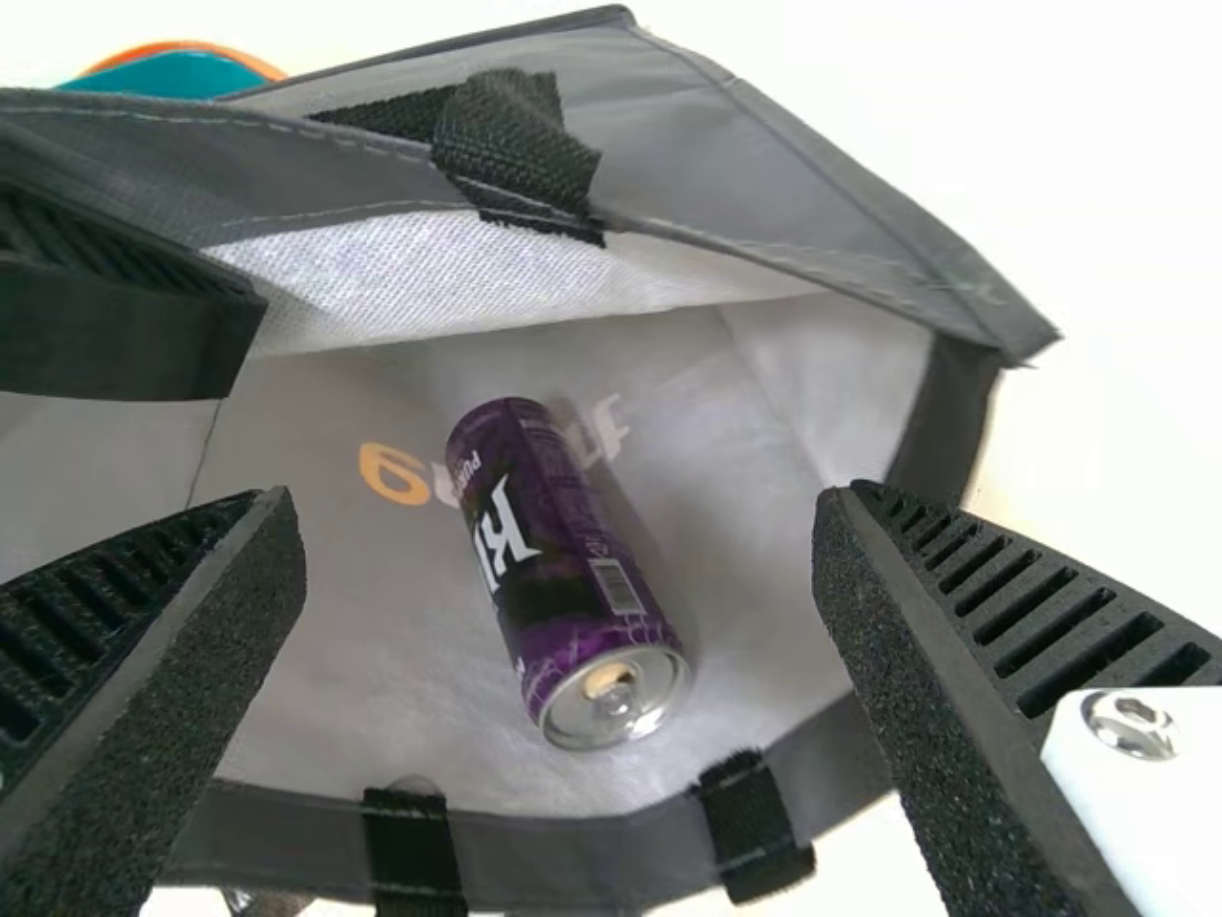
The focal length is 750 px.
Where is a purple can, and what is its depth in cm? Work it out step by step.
Location: (566, 572)
Opposite edges: (493, 606), (620, 543)
Apparent span = √((620 − 493)² + (606 − 543)²) = 142 px
Physical span ≈ 5.2 cm
Depth = focal length × physical span ÷ apparent span = 750 × 5.2 ÷ 142 = 27.5 cm
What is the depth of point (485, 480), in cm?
31.5
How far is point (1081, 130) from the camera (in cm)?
30.1
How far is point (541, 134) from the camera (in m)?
0.124
